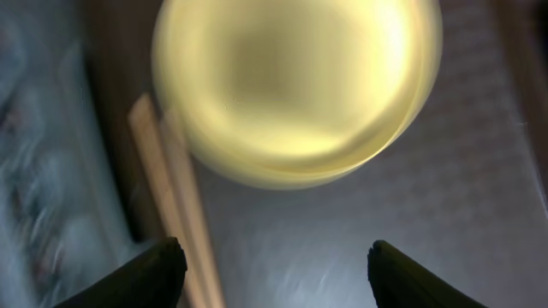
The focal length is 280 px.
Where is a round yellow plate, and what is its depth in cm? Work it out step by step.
Position in the image: (294, 78)
Opposite edges: (158, 94), (427, 94)
Span in the image = 427 - 158 = 269 px
Physical span: about 20.3 cm
Depth = focal length * physical span / span in the image = 280 * 20.3 / 269 = 21.1 cm
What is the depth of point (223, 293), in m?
0.216
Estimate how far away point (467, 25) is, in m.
0.200
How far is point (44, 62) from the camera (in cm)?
21.8
